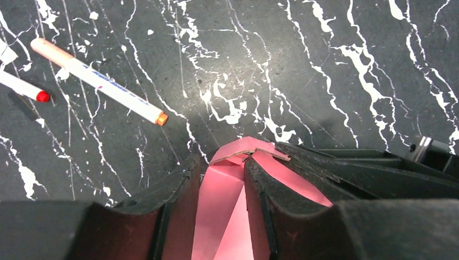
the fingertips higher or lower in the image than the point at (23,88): lower
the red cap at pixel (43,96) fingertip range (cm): 16.3
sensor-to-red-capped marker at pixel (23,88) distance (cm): 19.1
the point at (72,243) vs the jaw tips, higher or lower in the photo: lower
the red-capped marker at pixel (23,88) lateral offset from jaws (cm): left 16.5
